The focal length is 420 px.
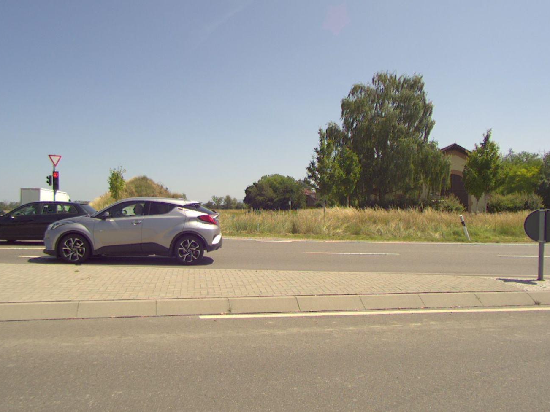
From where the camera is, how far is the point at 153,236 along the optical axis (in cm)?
930

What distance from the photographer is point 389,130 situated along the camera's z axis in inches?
1797

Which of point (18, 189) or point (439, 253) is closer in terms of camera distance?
point (439, 253)

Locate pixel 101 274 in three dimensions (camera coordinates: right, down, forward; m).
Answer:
(-2.85, 1.08, 6.53)

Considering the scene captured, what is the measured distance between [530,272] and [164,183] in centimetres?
4296

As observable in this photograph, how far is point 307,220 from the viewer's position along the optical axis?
21.3 m

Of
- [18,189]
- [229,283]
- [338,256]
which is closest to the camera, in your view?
[229,283]

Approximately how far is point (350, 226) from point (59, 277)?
16.9 m

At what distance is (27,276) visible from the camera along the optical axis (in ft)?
19.9

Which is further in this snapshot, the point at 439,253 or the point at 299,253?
the point at 439,253

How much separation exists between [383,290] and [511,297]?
2.15 m

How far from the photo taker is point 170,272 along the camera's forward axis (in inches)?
277

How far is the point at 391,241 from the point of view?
15950 millimetres

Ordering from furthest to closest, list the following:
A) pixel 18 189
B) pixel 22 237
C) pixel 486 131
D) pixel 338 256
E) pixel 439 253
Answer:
1. pixel 18 189
2. pixel 486 131
3. pixel 22 237
4. pixel 439 253
5. pixel 338 256

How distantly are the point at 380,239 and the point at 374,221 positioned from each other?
7567mm

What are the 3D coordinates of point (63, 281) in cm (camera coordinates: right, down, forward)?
(-318, 109, 593)

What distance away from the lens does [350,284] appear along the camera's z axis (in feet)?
22.1

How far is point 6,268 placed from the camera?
673cm

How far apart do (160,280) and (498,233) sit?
18.5 metres

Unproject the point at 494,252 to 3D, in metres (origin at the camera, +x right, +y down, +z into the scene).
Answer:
(6.47, 1.35, 13.20)

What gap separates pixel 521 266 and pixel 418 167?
129 ft

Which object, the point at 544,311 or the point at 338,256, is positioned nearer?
the point at 544,311

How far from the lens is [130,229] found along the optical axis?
919 cm
